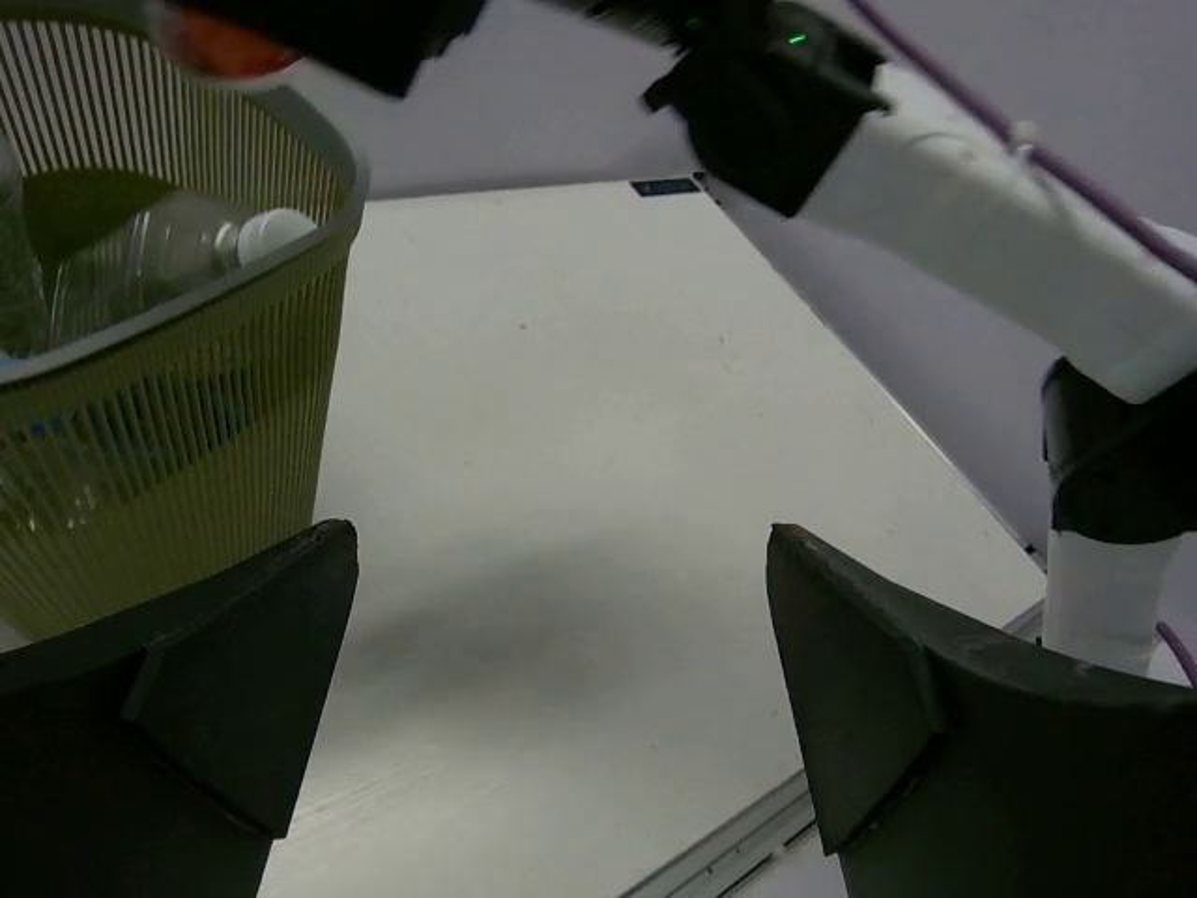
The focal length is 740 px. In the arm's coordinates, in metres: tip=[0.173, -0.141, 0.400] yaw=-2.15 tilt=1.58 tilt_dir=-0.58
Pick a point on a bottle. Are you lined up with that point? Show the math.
Bottle: at (184, 242)
Where the gripper would land if lowered straight down: (371, 880)
Offset right in the image ≈ -0.163 m
Offset up in the image ≈ 0.238 m
Image right, in the arm's axes = (cos(yaw), sin(yaw)) = (cos(-2.15), sin(-2.15)) = (-0.547, -0.837)
Image up, in the arm's axes = (-sin(yaw), cos(yaw)) = (0.837, -0.547)
Move = offset right · image right + offset up · image up = -0.163 · (-0.547, -0.837) + 0.238 · (0.837, -0.547) = (0.288, 0.006) m
Goal = tip + move = (0.173, -0.141) + (0.288, 0.006) = (0.461, -0.135) m
Distance to move = √(0.288² + 0.006²) = 0.288 m
Lined up (within 0.02 m)? 0.288 ≥ 0.02, so no
